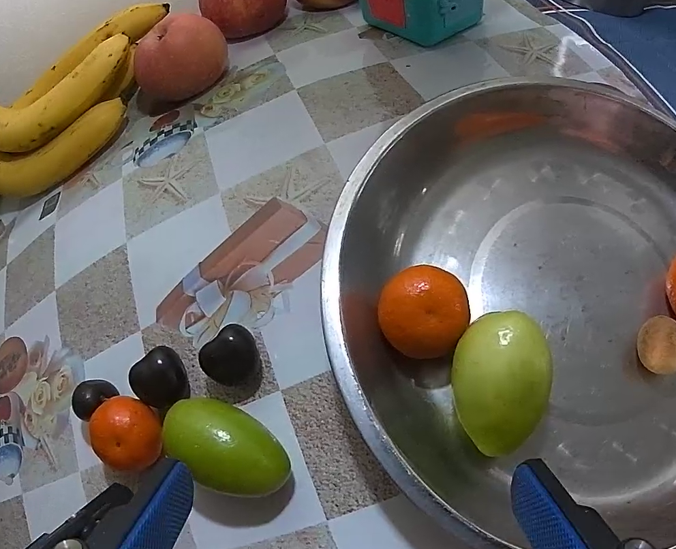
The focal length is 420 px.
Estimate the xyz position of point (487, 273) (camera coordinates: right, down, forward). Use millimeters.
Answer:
(67, -2, 181)

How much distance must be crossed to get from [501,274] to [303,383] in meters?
0.101

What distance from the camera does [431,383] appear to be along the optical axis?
163 mm

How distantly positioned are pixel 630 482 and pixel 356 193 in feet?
0.557

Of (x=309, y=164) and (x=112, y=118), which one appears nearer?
(x=309, y=164)

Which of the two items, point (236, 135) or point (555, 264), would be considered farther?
point (236, 135)

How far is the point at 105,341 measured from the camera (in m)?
0.210

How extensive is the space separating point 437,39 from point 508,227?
157 mm

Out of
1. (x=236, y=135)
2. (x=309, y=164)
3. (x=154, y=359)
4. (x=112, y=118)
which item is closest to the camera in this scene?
(x=154, y=359)

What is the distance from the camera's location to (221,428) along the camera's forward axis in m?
0.145

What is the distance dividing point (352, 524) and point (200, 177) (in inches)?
8.16

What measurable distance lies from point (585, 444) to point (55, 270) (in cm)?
32.3

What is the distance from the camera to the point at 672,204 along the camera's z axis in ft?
0.563

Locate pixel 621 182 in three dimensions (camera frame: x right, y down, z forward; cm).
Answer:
(15.1, -5.7, 18.5)

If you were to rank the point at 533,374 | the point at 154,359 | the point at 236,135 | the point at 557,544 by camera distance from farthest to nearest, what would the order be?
the point at 236,135 → the point at 154,359 → the point at 533,374 → the point at 557,544

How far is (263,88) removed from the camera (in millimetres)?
267

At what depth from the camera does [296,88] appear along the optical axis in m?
0.259

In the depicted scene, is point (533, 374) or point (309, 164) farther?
point (309, 164)

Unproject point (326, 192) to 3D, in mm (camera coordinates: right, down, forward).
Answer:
(-6, -43, 216)

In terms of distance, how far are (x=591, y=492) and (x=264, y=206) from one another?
0.682 ft

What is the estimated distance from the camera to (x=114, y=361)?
20.2 centimetres

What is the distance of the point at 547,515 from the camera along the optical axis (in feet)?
0.250

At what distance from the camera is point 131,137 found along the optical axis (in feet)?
0.936
